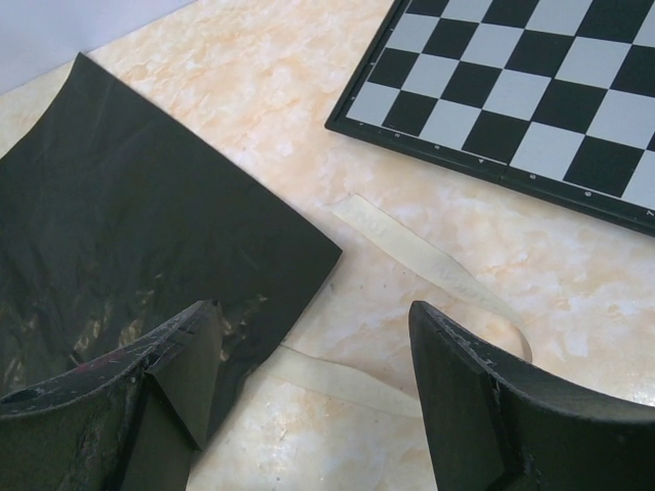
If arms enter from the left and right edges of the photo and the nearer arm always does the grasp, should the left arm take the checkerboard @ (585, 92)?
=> no
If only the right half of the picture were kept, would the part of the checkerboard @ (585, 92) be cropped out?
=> no
